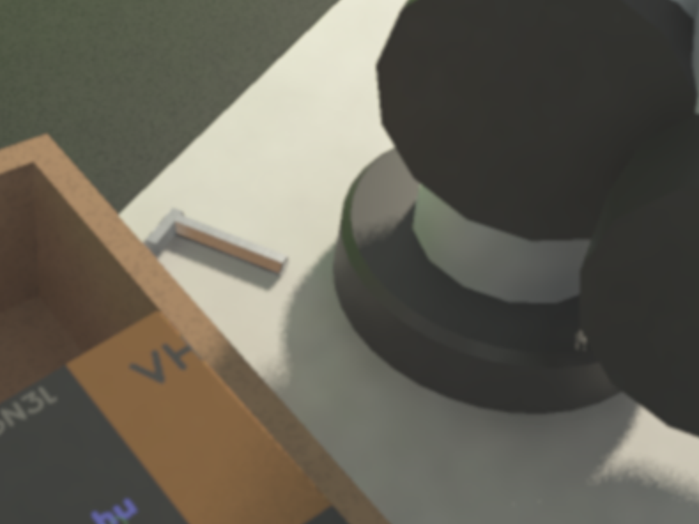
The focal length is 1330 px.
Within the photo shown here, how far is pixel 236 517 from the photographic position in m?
0.31

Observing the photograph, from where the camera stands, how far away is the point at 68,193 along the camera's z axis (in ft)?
1.58

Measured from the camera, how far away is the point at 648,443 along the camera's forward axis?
53.0 cm

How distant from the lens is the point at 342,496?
1.313 ft

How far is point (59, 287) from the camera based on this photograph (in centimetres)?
51.7

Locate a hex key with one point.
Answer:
(215, 241)

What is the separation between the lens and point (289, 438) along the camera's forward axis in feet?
1.36

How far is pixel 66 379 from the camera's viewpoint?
0.34 meters
